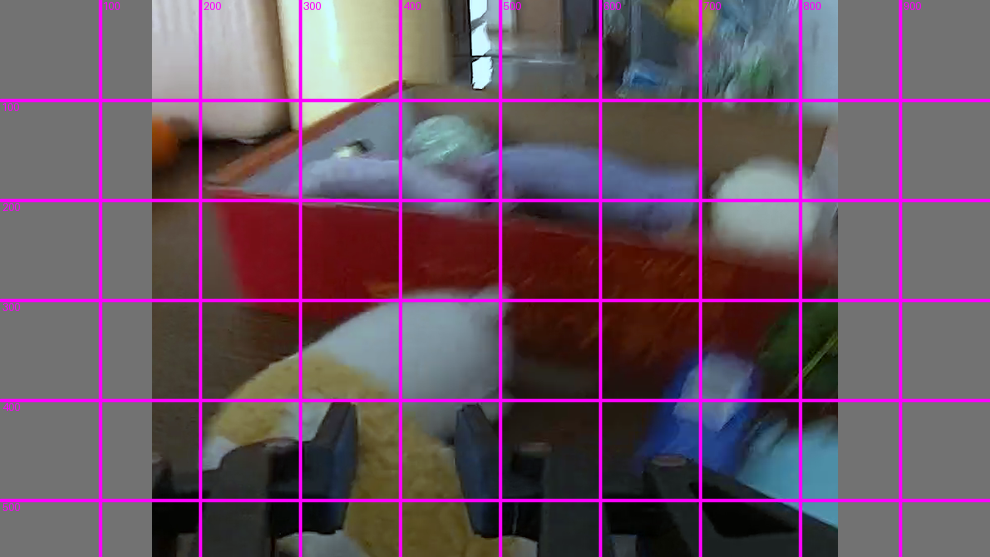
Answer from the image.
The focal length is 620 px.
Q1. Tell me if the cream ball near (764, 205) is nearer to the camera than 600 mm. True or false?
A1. True

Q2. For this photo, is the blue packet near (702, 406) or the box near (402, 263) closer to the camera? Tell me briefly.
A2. The blue packet, by the look of it.

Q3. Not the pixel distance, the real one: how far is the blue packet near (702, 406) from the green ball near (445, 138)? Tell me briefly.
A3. Estimated: 285 mm.

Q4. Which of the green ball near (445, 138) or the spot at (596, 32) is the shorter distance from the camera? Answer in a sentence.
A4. That would be the green ball near (445, 138).

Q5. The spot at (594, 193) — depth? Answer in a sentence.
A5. That's 364 mm.

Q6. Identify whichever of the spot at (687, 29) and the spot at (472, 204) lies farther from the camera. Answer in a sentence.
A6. The spot at (687, 29), it's more distant.

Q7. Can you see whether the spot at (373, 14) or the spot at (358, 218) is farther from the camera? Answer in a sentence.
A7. That would be the spot at (373, 14).

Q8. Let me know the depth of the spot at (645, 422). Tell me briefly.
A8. 241 mm or so.

